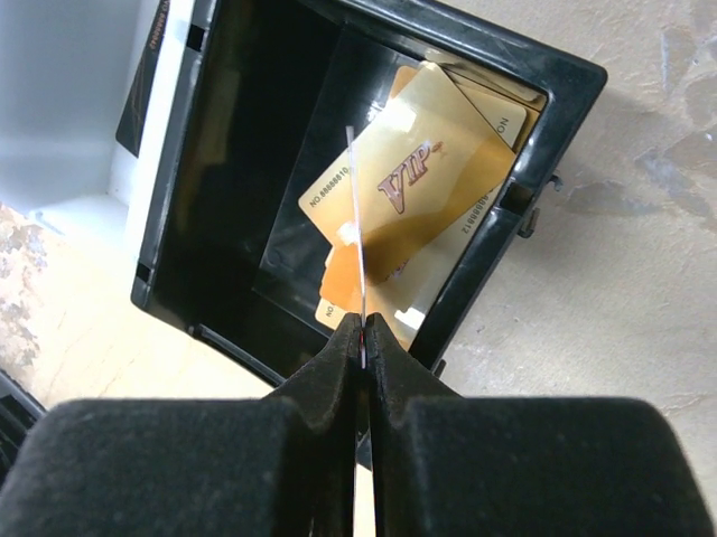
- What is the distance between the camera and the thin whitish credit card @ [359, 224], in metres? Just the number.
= 0.191
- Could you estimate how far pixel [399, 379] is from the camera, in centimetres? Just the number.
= 8.9
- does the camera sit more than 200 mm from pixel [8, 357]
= yes
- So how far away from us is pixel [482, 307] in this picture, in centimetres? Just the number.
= 20.3
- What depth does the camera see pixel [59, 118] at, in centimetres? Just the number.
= 22.2
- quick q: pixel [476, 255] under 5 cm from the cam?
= no
